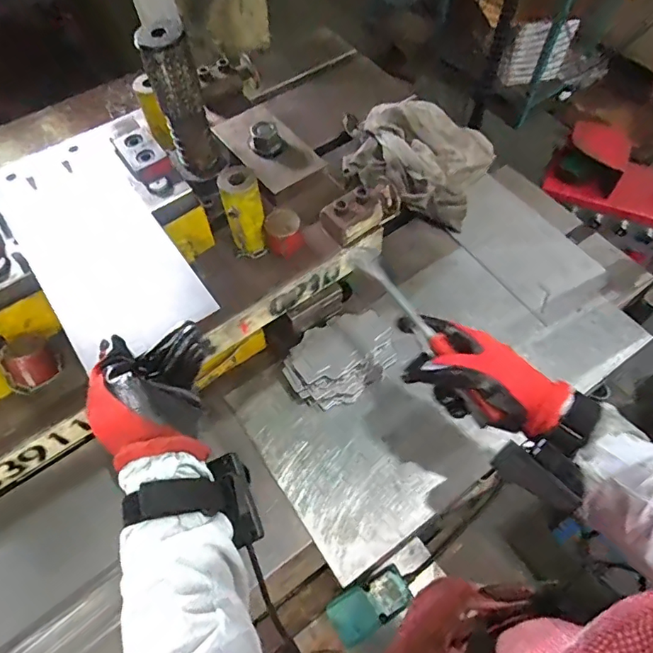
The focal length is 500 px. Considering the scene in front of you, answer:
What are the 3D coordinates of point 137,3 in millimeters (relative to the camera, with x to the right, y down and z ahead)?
(-391, -670, 1027)

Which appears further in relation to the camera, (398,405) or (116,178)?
(398,405)

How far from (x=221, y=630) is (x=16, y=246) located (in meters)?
0.398

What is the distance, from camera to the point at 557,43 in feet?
6.553

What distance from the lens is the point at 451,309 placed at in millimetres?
720

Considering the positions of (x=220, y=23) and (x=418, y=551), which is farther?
(x=418, y=551)

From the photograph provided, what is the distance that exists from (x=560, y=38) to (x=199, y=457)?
88.01 inches

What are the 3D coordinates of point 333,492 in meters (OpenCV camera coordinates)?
(0.008, 0.190, 0.567)

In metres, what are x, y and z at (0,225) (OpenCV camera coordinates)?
(-0.324, -0.100, 0.493)

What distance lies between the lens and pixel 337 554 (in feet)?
1.752

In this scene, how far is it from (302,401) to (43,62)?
188.8 centimetres

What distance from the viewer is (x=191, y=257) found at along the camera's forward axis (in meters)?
0.566

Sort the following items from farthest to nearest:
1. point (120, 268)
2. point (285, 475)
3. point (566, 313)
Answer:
point (566, 313)
point (285, 475)
point (120, 268)

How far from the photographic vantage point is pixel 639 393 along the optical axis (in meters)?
1.804

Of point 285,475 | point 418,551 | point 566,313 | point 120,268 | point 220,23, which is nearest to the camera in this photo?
point 120,268

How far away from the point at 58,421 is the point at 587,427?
1.620ft

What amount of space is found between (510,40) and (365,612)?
226.0 centimetres

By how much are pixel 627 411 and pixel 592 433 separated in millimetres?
1691

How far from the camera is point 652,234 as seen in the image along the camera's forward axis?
3.738 feet

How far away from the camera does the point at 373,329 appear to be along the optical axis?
61.8 cm

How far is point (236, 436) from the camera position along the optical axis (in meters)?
0.600

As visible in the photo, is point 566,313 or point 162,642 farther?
point 566,313

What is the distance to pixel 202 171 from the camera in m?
0.580
